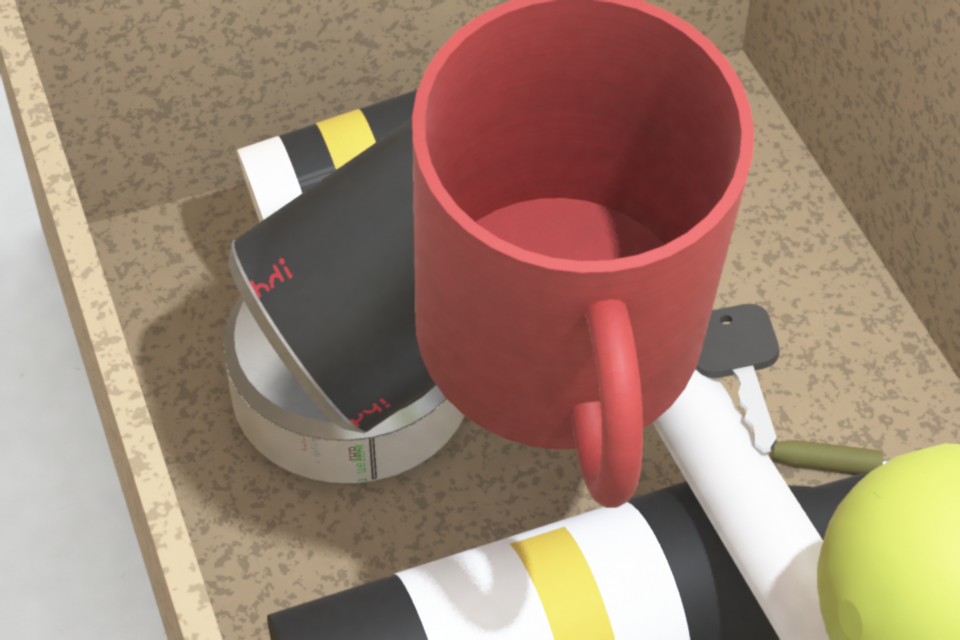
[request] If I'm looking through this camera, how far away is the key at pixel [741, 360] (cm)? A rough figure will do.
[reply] approx. 58 centimeters
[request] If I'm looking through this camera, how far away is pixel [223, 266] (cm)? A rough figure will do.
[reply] approx. 71 centimeters
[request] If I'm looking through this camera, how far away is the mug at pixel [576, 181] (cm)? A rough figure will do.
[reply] approx. 55 centimeters
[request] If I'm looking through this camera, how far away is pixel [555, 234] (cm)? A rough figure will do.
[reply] approx. 55 centimeters
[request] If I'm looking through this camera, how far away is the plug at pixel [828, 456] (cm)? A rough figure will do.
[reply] approx. 65 centimeters
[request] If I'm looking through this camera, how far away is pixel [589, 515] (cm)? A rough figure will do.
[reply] approx. 58 centimeters
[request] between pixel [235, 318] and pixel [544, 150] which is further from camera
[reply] pixel [235, 318]
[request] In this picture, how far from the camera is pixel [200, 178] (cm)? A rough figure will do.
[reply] approx. 73 centimeters
